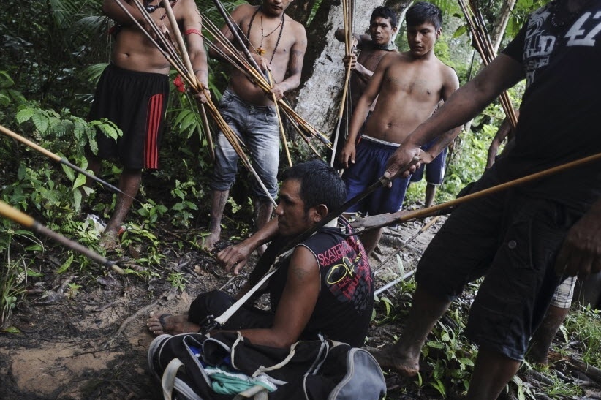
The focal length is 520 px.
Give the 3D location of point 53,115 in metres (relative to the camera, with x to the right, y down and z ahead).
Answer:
(-1.54, -0.52, 3.28)

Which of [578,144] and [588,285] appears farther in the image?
[588,285]

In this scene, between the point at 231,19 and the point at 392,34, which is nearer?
the point at 231,19

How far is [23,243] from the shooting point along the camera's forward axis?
3.15 m

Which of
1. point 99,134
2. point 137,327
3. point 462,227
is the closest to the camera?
point 462,227

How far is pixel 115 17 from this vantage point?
335 centimetres

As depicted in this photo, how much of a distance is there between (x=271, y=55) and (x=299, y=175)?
199cm

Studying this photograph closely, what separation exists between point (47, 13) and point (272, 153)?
274cm

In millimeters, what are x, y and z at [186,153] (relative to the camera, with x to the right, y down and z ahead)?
(-998, -402, 4583)

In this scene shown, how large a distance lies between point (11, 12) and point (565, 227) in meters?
5.86

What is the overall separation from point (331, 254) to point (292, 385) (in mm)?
541

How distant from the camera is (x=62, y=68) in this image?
15.9 feet

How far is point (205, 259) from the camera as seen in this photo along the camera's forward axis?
3861 mm

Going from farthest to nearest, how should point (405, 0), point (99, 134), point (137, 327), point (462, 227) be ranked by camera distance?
point (405, 0), point (99, 134), point (137, 327), point (462, 227)

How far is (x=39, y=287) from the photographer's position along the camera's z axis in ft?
9.54

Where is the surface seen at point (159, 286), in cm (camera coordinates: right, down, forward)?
(-90, 55, 335)

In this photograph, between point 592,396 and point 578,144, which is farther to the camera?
point 592,396

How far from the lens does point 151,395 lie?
2351mm

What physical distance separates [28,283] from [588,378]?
3.37 meters

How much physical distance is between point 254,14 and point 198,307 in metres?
2.44

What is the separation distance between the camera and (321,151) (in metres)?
5.16

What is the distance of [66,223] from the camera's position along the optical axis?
3363 millimetres

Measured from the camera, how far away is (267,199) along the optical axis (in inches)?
163
